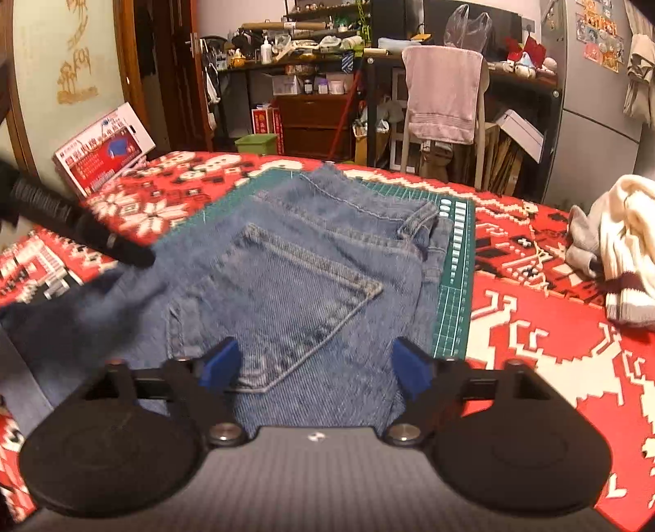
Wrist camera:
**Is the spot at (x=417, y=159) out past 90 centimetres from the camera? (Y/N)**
Y

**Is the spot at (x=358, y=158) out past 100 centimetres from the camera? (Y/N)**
Y

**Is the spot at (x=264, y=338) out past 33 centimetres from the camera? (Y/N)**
N

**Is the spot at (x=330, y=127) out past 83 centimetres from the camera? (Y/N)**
Y

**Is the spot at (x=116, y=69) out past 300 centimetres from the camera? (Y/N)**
N

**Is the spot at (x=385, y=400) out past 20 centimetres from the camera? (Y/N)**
N

